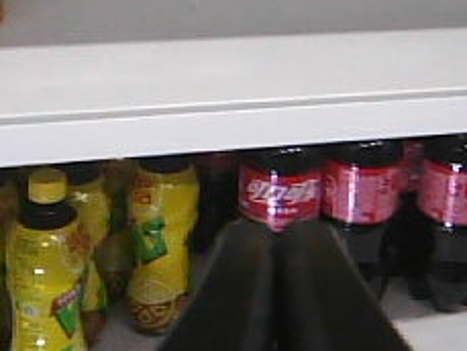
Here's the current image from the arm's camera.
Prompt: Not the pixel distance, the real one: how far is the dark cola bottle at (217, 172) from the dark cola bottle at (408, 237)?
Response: 0.205 m.

